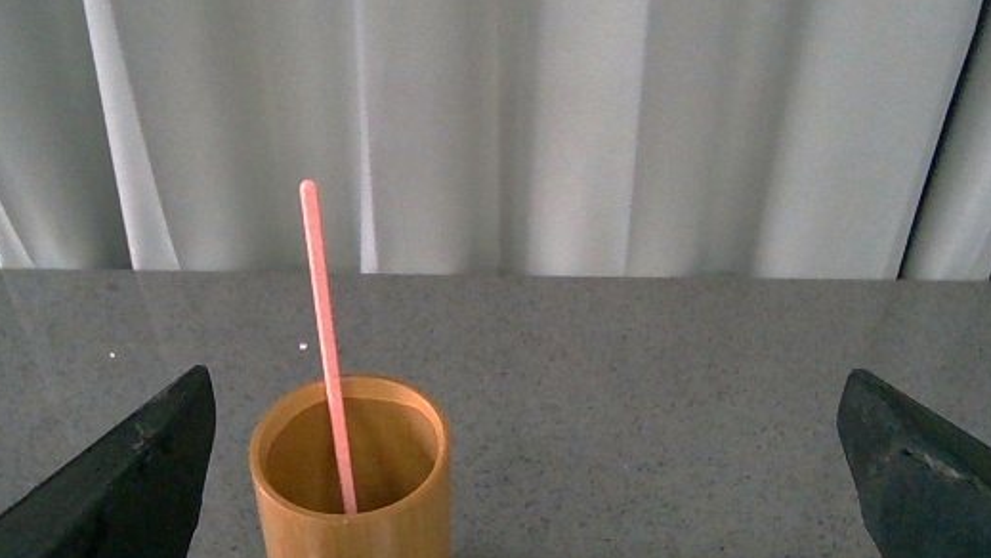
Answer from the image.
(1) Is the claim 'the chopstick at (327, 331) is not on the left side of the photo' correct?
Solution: no
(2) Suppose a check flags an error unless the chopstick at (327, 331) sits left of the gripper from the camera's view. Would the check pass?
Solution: yes
